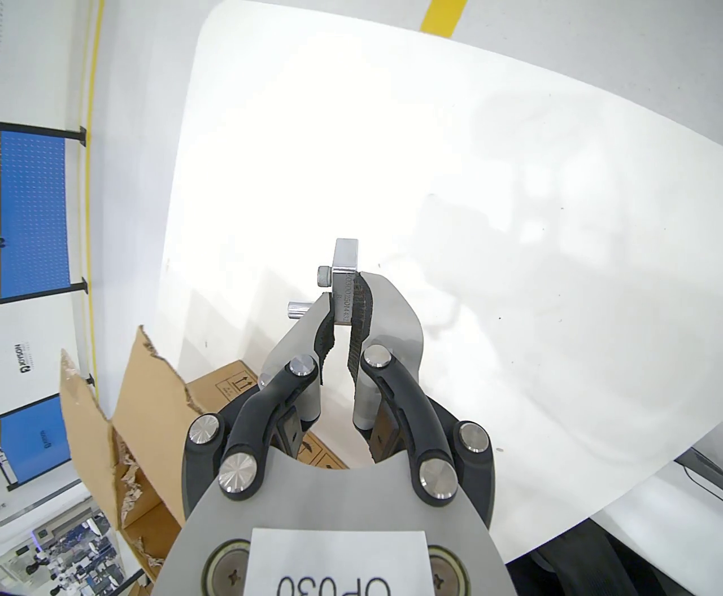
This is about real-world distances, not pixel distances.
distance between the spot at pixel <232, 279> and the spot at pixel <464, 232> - 29 cm.
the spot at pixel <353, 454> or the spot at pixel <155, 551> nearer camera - The spot at pixel <353, 454>.
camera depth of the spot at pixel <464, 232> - 20 cm.
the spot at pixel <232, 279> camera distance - 36 cm.
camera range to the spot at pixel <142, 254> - 177 cm.
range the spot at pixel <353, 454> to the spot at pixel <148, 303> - 209 cm.
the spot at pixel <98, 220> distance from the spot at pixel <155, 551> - 255 cm.
